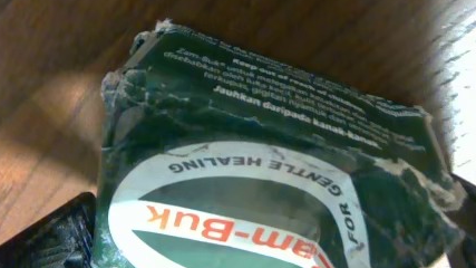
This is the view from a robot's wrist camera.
Q1. How far are the fingers' ends from the small dark green packet, in centimetres? Write numbers in words.
A1. Four centimetres

